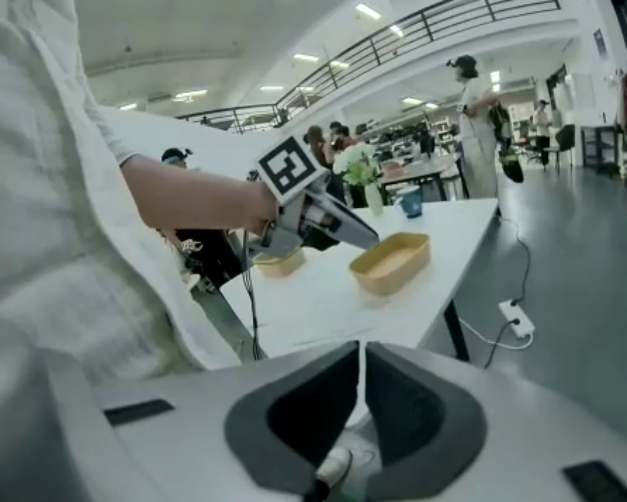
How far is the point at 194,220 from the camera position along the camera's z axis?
26.6cm

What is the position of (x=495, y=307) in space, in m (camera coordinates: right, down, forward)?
(1.035, 0.356, 0.935)

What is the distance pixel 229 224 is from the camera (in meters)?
0.278

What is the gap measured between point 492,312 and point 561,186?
2550 mm

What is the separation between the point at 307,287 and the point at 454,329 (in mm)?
611

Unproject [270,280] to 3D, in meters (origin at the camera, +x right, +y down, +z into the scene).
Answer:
(-0.126, 0.086, 0.632)

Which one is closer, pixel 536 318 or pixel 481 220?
pixel 481 220

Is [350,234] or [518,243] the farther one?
[518,243]

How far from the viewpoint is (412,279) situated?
0.356 meters

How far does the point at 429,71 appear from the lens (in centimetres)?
266.1

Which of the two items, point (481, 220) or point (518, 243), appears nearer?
point (481, 220)

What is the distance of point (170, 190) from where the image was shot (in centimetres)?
24.1

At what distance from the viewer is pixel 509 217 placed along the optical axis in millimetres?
1597

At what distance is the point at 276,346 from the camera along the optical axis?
0.357 meters

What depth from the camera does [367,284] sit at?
0.372m

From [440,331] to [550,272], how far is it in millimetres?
891

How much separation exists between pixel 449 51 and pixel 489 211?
4124mm

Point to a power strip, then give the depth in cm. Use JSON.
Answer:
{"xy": [518, 319], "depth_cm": 76.5}
